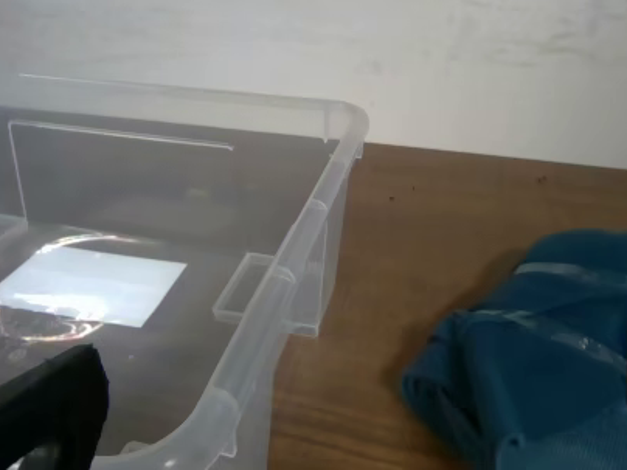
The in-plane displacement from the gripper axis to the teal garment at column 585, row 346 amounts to 12.3 cm to the right and 11.2 cm down.
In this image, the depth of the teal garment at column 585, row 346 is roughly 26.0 cm.
